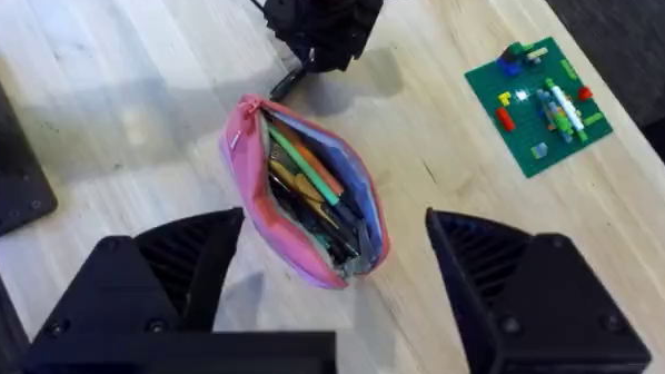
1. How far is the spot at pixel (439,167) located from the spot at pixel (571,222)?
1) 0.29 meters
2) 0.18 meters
2)
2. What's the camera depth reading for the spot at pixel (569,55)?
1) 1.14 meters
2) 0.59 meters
2)
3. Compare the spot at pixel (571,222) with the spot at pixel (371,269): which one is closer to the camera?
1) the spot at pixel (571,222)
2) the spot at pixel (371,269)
2)
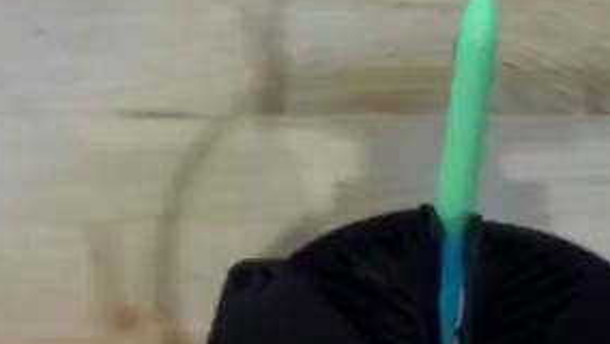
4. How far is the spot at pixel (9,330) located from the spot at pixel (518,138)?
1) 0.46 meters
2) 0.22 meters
2)
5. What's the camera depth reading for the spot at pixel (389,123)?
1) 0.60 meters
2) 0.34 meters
2)
